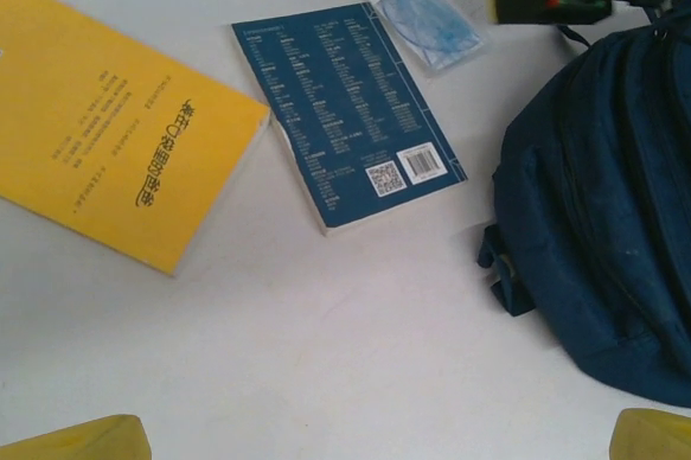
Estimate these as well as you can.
In the photo, the yellow book at pixel <110, 134> appears, relative to the dark blue book at pixel <347, 114>, more to the left.
Decreasing the gripper's distance from the backpack at pixel <631, 192> requires a lateral move to the right.
In image terms, the vertical direction the backpack at pixel <631, 192> must move to reach the dark blue book at pixel <347, 114> is up.
